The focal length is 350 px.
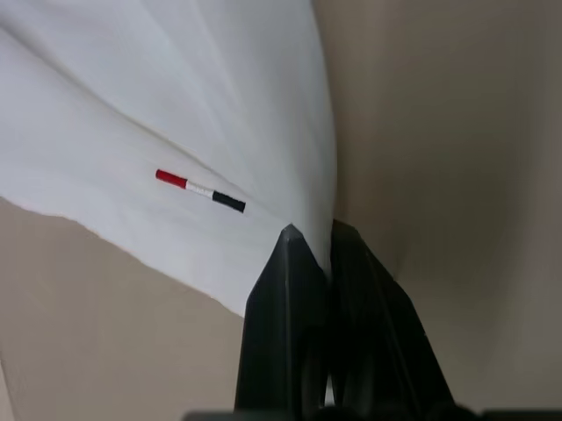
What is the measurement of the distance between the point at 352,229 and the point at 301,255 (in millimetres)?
16

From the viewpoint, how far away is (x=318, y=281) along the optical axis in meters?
0.068

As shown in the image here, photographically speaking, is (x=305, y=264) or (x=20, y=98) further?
(x=20, y=98)

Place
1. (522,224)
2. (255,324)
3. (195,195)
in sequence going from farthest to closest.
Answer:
1. (195,195)
2. (522,224)
3. (255,324)

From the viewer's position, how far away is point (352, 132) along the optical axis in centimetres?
9.5

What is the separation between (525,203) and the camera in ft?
0.272

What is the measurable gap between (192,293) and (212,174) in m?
0.043

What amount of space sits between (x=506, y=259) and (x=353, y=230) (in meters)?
0.040

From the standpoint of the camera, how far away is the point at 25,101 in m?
0.149

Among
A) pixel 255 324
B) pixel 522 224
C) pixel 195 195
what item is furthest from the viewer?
pixel 195 195

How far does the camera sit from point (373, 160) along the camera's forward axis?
9.3 cm

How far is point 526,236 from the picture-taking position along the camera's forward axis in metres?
0.083

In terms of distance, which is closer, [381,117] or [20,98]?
[381,117]

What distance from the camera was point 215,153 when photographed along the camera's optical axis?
110 mm

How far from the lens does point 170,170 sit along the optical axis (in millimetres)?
121

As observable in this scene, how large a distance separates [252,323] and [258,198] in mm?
48

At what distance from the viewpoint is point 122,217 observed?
0.443 feet

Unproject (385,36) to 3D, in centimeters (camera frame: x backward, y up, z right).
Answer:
(-9.1, 4.7, 2.8)

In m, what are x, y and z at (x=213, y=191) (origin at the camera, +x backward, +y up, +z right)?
(-0.114, 0.007, -0.022)

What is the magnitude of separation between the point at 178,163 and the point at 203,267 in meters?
0.037

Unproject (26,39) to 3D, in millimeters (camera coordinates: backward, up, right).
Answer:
(-140, 71, -103)

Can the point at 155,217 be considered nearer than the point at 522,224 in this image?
No

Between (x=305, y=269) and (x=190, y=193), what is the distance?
0.215 ft
